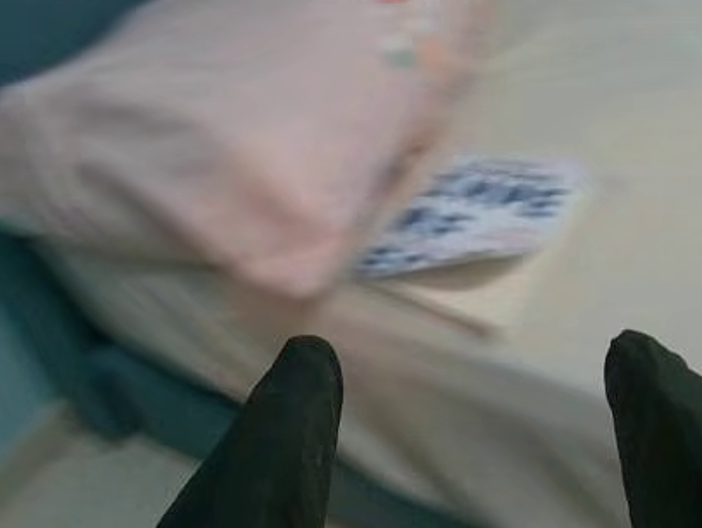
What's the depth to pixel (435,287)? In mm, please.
567mm
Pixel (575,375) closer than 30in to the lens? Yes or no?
Yes
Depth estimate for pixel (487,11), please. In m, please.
0.844m
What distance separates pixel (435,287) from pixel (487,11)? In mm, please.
438mm
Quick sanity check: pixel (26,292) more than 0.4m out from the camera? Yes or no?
Yes
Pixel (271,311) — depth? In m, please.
0.585m
